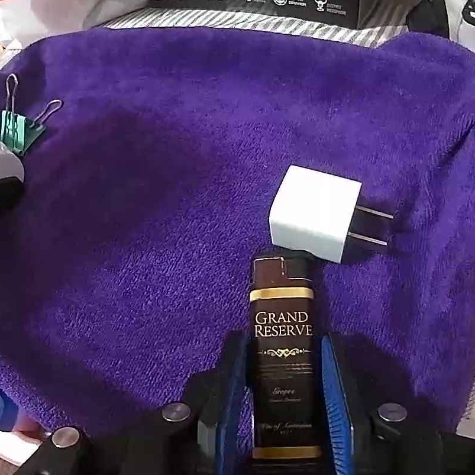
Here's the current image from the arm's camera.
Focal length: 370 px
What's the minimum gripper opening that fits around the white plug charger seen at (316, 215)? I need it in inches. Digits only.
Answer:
1.2
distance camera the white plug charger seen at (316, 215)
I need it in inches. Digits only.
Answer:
5.0
